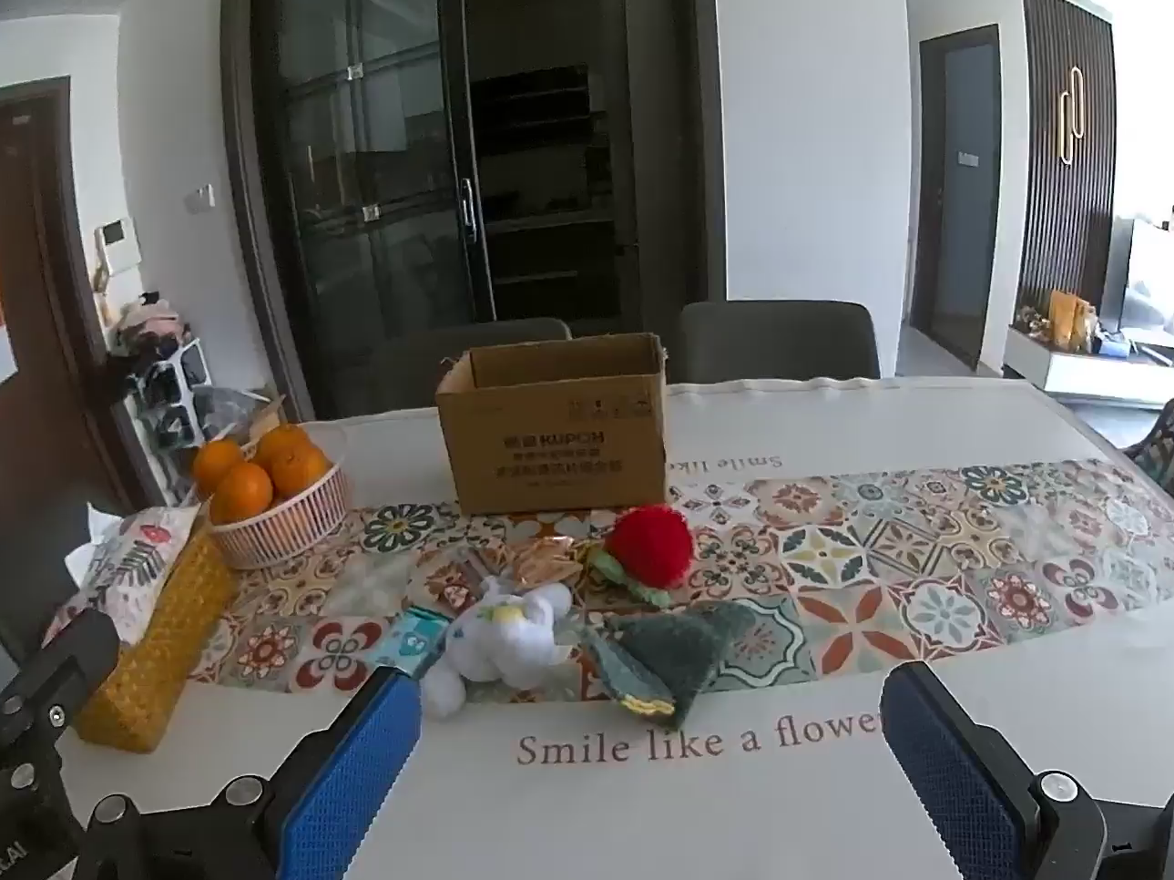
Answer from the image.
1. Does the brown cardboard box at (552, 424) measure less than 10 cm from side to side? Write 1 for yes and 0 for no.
0
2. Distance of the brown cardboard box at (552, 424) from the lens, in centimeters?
It's roughly 54.8 cm from the lens.
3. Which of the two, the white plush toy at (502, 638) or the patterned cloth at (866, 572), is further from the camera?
The farther one is the patterned cloth.
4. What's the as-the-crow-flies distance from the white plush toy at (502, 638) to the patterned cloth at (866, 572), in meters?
It's about 0.337 m.
